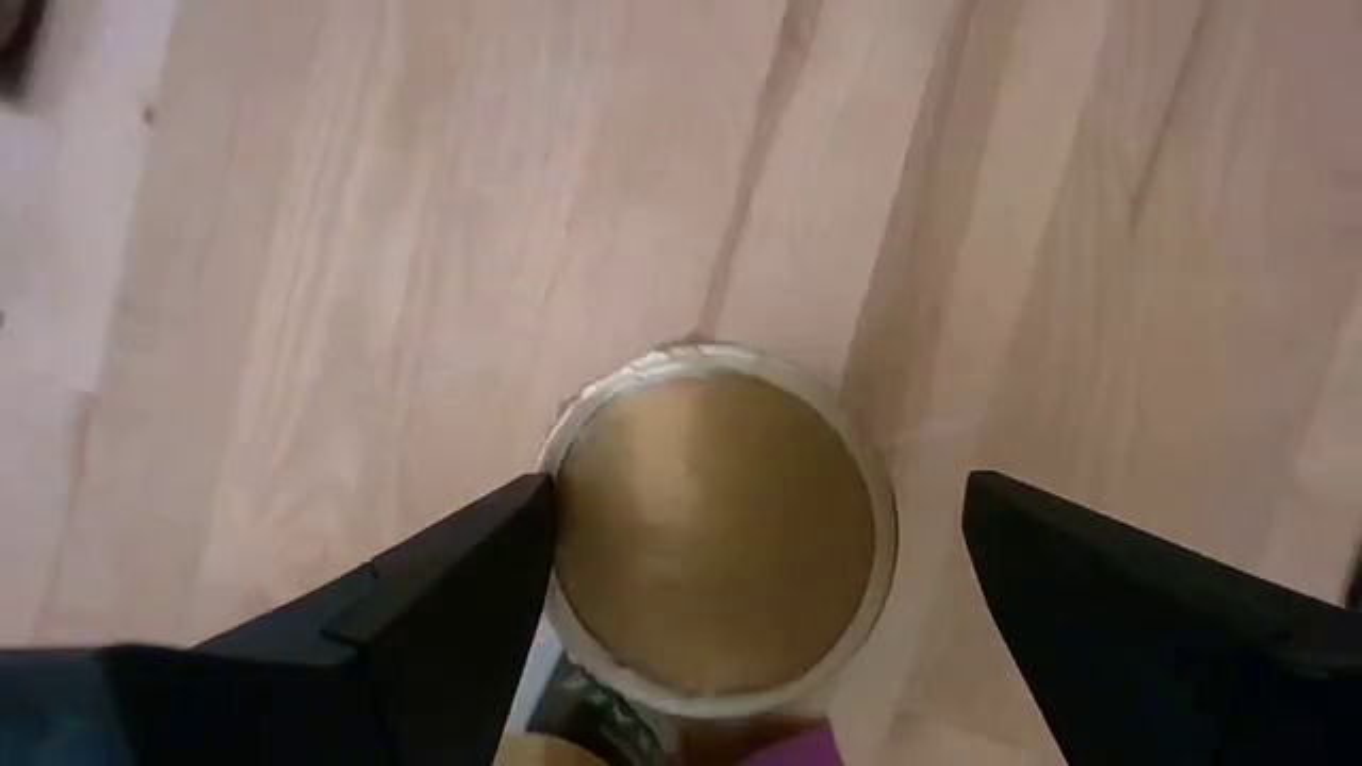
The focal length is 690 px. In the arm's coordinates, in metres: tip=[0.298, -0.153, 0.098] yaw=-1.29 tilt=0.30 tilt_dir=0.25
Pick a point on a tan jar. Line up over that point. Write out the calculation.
Tan jar: pixel (713, 533)
Spot straight below the gripper: (749, 509)
Error right in the image ~ -0.006 m
Error up in the image ~ -0.003 m
Image right, in the arm's axes = (cos(yaw), sin(yaw)) = (cos(-1.29), sin(-1.29)) = (0.277, -0.961)
Image up, in the arm's axes = (-sin(yaw), cos(yaw)) = (0.961, 0.277)
Move = error right * image right + error up * image up = -0.006 * (0.277, -0.961) + (-0.003) * (0.961, 0.277) = (-0.005, 0.005) m
Target = tip + move = (0.298, -0.153) + (-0.005, 0.005) = (0.293, -0.148) m
Length of the move = sqrt((-0.005)**2 + 0.005**2) = 0.007 m
Lined up before moving (within 0.02 m)? 0.007 < 0.02, so yes
